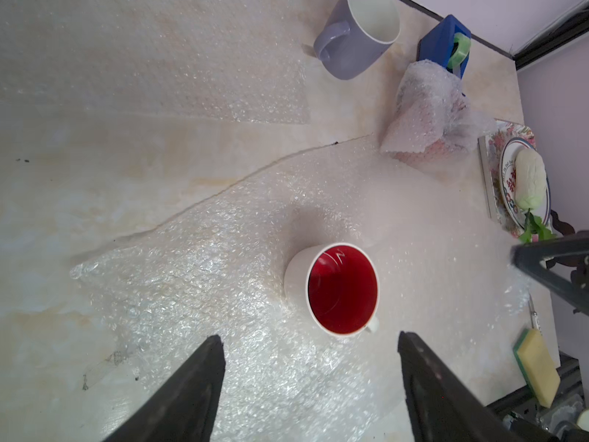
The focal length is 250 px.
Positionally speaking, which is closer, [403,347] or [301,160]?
[403,347]

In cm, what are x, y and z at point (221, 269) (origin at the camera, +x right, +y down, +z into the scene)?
(-8.1, 5.0, 28.0)

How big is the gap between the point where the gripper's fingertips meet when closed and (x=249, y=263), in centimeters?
20.4

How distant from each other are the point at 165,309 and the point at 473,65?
2.399ft

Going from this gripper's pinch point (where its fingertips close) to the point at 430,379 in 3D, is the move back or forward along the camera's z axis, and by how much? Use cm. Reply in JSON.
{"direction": "back", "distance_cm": 2.3}

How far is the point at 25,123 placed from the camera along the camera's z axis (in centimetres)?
23.1

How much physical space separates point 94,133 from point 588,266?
444 millimetres

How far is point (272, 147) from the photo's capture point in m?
0.317

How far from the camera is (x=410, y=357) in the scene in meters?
0.087

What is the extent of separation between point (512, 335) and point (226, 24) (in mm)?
695

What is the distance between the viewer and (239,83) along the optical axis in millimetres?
309

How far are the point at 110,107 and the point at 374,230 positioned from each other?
0.347m

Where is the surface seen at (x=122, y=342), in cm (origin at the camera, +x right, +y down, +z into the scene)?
(-15.9, 10.6, 24.1)

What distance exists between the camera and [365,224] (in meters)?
0.362

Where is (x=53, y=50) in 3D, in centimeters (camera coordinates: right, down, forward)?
(-22.9, -15.3, 24.3)

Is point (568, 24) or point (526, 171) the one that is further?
point (568, 24)

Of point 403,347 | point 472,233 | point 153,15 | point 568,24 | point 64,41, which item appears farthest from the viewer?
point 568,24

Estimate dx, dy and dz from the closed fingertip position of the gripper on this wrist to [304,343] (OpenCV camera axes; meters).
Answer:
(0.008, 0.093, 0.211)

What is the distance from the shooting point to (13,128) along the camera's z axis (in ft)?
0.747

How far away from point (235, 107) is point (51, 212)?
0.203 m

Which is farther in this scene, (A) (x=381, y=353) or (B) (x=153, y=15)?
(A) (x=381, y=353)

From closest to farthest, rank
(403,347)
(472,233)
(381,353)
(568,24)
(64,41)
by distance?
(403,347), (64,41), (381,353), (472,233), (568,24)

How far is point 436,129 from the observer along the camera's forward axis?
1.025 feet

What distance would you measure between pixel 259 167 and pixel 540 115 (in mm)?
790

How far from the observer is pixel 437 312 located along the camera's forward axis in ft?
1.303

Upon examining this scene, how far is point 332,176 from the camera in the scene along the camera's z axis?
34.9 cm

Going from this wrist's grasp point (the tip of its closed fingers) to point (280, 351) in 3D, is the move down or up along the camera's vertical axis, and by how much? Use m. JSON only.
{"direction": "down", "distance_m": 0.095}
